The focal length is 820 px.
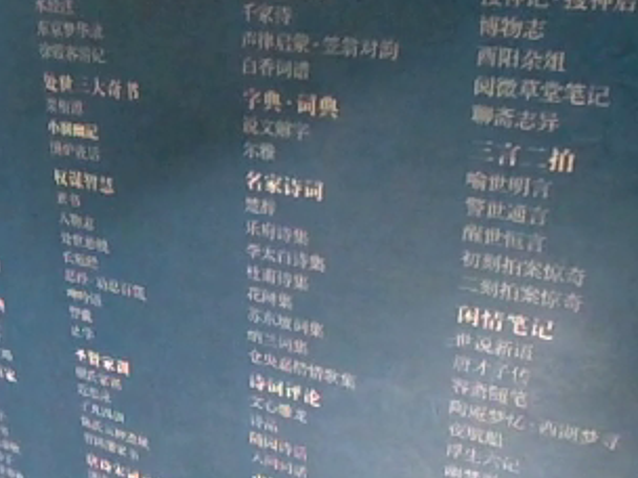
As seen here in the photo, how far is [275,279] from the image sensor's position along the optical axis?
0.108 m

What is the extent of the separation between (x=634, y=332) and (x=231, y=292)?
51mm

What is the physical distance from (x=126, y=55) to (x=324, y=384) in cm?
5.1

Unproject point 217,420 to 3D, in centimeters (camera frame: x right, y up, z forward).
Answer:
(-1.5, -2.7, 12.3)

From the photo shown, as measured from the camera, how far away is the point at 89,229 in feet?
0.395

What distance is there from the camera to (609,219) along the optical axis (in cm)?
8.7

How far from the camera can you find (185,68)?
103mm

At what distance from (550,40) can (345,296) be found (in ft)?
0.132

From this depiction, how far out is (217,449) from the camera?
0.410 ft

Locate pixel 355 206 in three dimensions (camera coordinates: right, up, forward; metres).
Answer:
(0.004, 0.004, 0.099)

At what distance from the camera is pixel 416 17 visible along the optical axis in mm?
88

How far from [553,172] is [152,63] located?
52 mm

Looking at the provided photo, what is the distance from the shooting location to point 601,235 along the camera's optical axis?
0.289 feet

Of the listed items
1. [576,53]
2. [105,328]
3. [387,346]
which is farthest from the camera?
[105,328]

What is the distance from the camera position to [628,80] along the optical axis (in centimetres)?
8.1

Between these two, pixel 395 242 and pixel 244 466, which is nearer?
pixel 395 242

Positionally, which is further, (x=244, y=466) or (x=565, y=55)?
(x=244, y=466)

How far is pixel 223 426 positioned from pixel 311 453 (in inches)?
0.57

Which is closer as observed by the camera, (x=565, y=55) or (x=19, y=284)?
(x=565, y=55)

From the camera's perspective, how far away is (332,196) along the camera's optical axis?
100 mm

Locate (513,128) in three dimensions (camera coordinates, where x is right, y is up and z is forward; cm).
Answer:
(2.1, 1.2, 8.8)

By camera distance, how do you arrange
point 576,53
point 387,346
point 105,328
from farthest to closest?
point 105,328 → point 387,346 → point 576,53

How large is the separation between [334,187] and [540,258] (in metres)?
0.025
